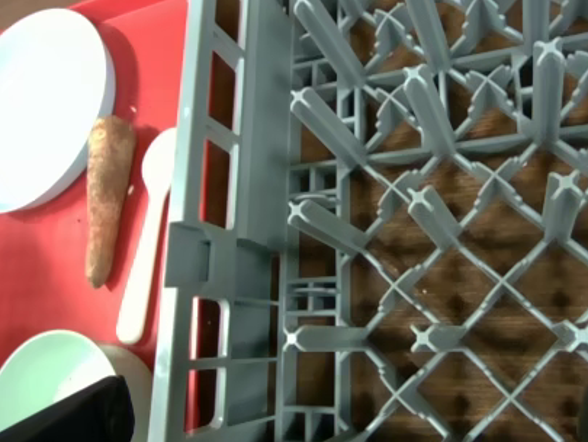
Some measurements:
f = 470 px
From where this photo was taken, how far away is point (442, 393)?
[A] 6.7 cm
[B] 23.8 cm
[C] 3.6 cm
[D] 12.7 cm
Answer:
B
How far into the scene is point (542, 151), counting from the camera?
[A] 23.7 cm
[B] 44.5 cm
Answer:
A
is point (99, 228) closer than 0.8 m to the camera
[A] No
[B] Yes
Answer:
B
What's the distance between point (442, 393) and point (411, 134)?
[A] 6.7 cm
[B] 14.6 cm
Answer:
B
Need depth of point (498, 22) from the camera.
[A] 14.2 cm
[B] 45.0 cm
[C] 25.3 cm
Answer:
C
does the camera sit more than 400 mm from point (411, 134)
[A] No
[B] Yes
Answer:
A
